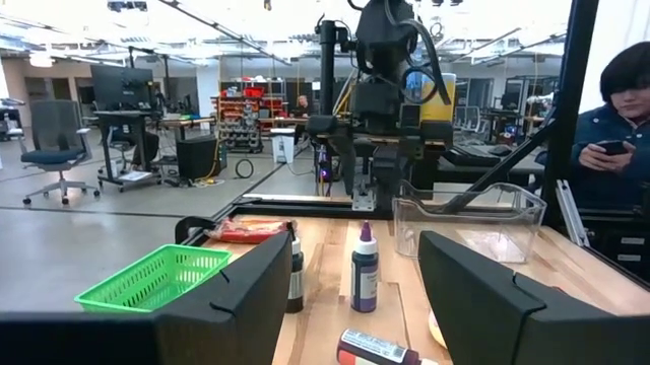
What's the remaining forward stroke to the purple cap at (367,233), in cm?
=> 27.6 cm along the approach axis.
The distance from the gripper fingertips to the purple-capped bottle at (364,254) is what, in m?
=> The fingertips are 0.308 m from the purple-capped bottle at (364,254).
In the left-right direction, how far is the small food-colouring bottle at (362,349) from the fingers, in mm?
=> Roughly 22 mm right.
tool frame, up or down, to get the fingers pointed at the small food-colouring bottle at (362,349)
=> In the gripper frame, pointing straight at the small food-colouring bottle at (362,349) requires the gripper to move down.
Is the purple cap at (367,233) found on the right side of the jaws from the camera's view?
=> Yes
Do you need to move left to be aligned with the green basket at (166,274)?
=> Yes
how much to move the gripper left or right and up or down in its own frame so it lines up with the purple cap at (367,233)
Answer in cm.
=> In the gripper's own frame, pointing the fingers straight at the purple cap at (367,233) calls for a shift of 3.8 cm right and 14.5 cm down.
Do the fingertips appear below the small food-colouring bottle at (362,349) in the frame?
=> No.
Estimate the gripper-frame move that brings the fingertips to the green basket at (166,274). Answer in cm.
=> Using the gripper's own axes, the move from the fingertips to the green basket at (166,274) is 24.3 cm left, 22.3 cm down and 29.9 cm forward.
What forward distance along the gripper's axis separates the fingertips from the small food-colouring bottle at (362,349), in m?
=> 0.149 m.
